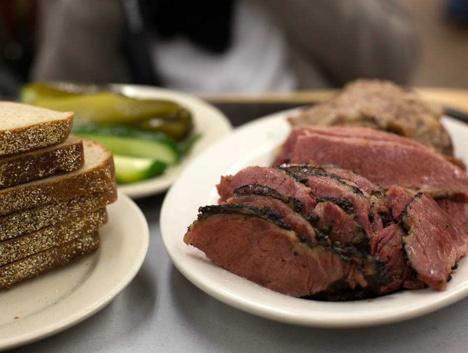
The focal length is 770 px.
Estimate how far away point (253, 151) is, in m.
0.481
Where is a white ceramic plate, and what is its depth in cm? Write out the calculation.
Location: (201, 125)
Edge pixels: (143, 196), (196, 98)
Size in pixels = √((196 − 143)² + (196 − 98)²) = 111 px
Physical size ≈ 8.1 cm
Distance from the camera = focal length × physical size / size in pixels = 770 × 8.1 / 111 = 56.2 cm
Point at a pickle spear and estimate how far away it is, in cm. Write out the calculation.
Location: (112, 108)
Edge pixels: (21, 93), (192, 125)
Size in pixels = √((192 − 21)² + (125 − 93)²) = 174 px
Physical size ≈ 12.5 cm
Distance from the camera = focal length × physical size / size in pixels = 770 × 12.5 / 174 = 55.3 cm
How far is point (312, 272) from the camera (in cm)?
35.2
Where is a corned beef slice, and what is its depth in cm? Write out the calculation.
Location: (273, 253)
Edge pixels: (191, 225), (387, 281)
Size in pixels = √((387 − 191)² + (281 − 225)²) = 204 px
Physical size ≈ 9.5 cm
Distance from the camera = focal length × physical size / size in pixels = 770 × 9.5 / 204 = 35.9 cm
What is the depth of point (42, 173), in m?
0.384
